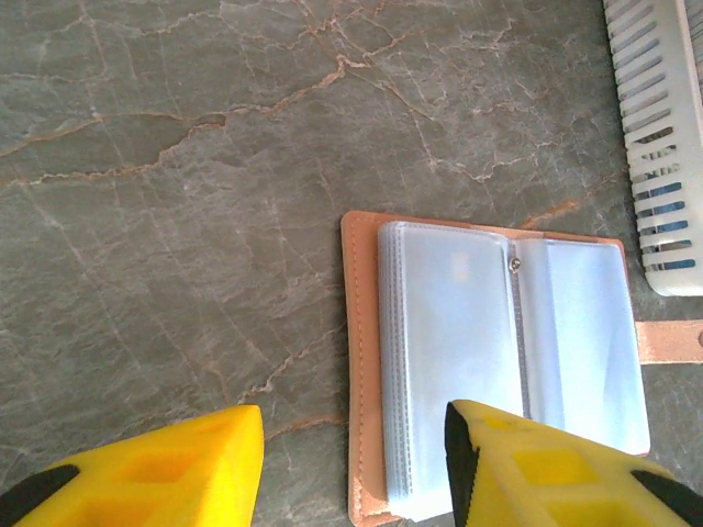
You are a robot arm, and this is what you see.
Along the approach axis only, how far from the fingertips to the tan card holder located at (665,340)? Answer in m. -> roughly 0.122 m
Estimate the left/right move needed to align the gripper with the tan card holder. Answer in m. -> right 0.168 m
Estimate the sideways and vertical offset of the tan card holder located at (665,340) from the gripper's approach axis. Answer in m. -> right 0.168 m, down 0.065 m
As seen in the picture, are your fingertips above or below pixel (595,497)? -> above
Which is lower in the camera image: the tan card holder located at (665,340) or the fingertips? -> the fingertips
